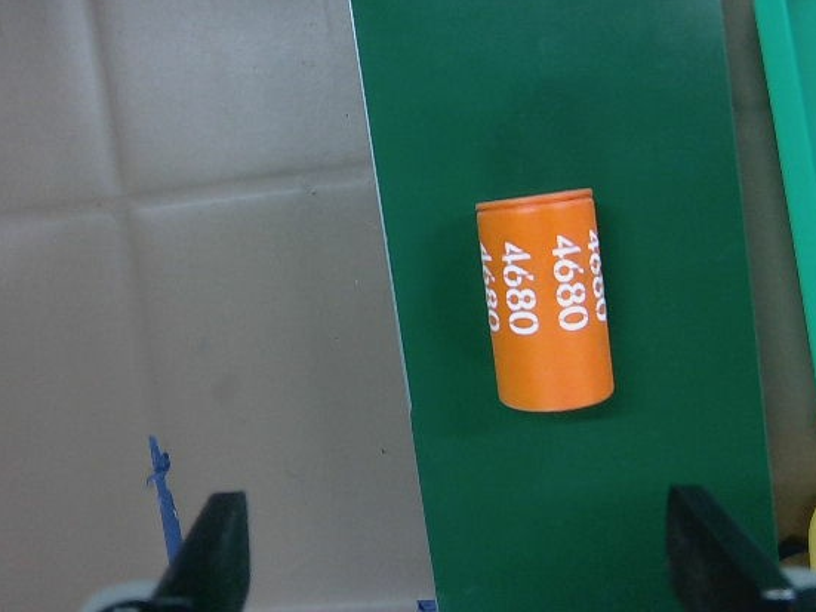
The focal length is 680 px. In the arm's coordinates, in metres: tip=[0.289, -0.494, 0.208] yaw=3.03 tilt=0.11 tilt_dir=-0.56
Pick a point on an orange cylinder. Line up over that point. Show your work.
Orange cylinder: pixel (545, 300)
Going straight down, the gripper lands at: (462, 376)
Error right in the image ≈ 0.032 m
Error up in the image ≈ 0.037 m
Image right, in the arm's axes = (cos(yaw), sin(yaw)) = (cos(3.03), sin(3.03)) = (-0.994, 0.111)
Image up, in the arm's axes = (-sin(yaw), cos(yaw)) = (-0.111, -0.994)
Move = error right × image right + error up × image up = 0.032 × (-0.994, 0.111) + 0.037 × (-0.111, -0.994) = (-0.036, -0.033) m
Target = tip + move = (0.289, -0.494) + (-0.036, -0.033) = (0.253, -0.527) m
Distance to move = √((-0.036)² + (-0.033)²) = 0.049 m
Lined up before the move (within 0.02 m)? 0.049 ≥ 0.02, so no
